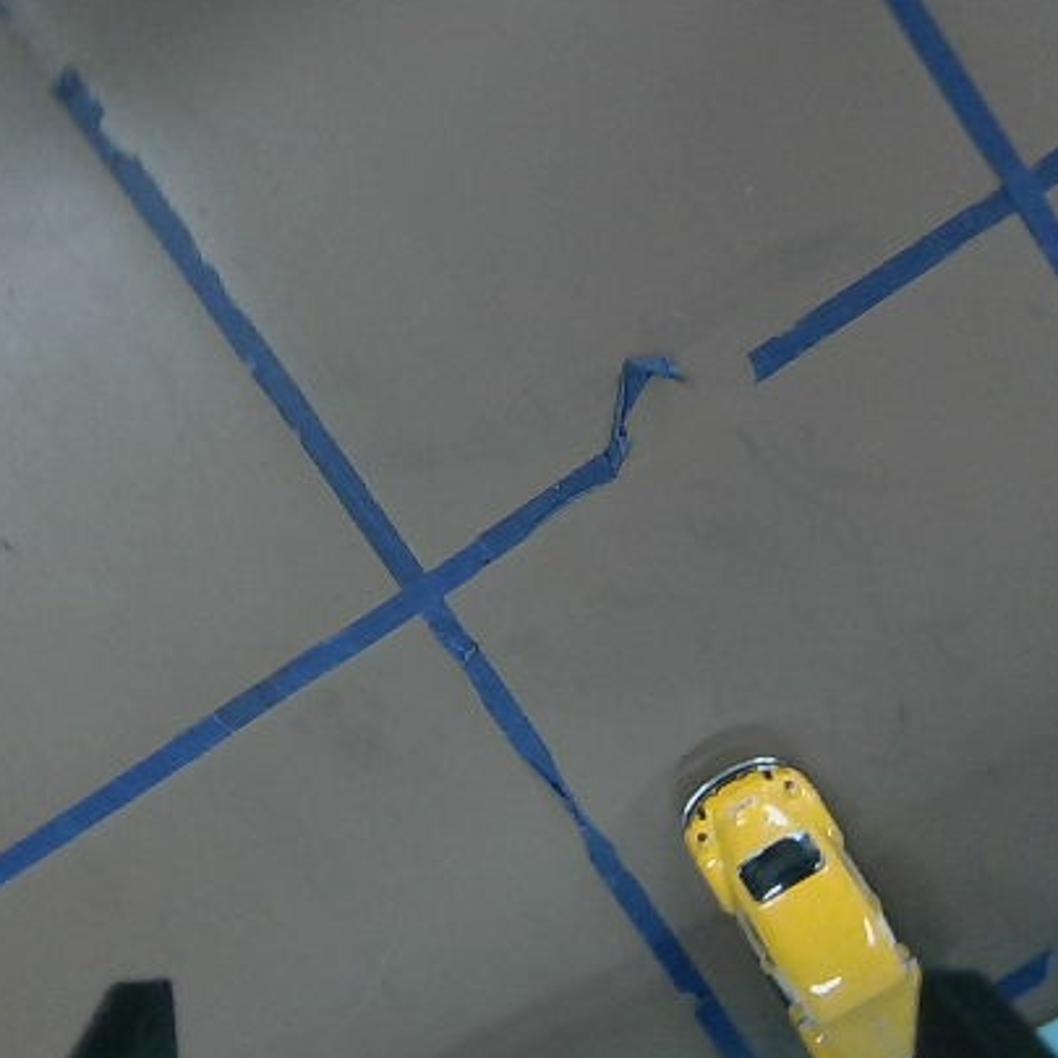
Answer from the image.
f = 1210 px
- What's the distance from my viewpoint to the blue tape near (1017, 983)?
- Around 43.6 cm.
